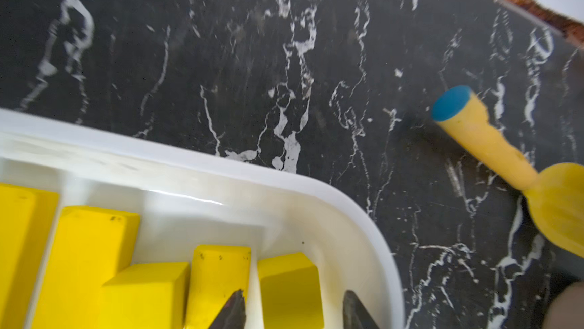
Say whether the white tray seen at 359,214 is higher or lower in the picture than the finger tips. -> In the picture, the white tray seen at 359,214 appears higher than the finger tips.
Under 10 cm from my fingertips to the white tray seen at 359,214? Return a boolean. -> true
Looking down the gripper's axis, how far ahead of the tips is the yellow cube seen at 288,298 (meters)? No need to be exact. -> Looks like 0.01 m.
